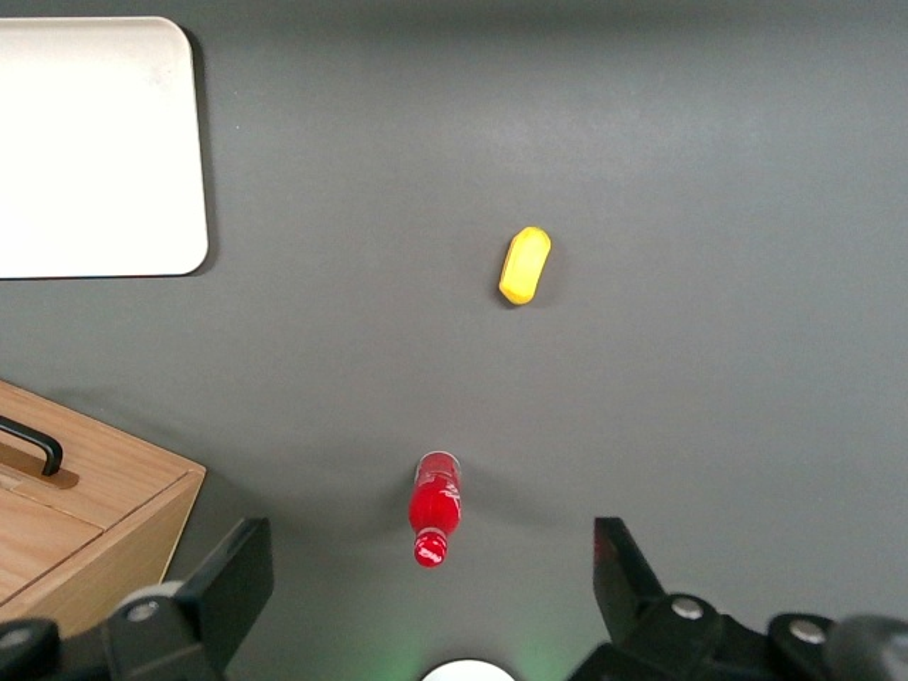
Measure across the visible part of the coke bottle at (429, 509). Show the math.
Real size ≈ 5.0 cm
Edges: (409, 509), (461, 509)
Size in the image = 461 - 409 = 52 px
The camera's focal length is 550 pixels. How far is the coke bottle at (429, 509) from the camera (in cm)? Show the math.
Distance = focal length * real size / size in the image = 550 * 5.0 / 52 = 52.9 cm
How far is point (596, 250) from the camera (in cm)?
61.5
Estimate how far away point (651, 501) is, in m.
0.663
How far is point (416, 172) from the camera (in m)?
0.596
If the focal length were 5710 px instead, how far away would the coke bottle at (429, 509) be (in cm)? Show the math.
Distance = focal length * real size / size in the image = 5710 * 5.0 / 52 = 549.0 cm
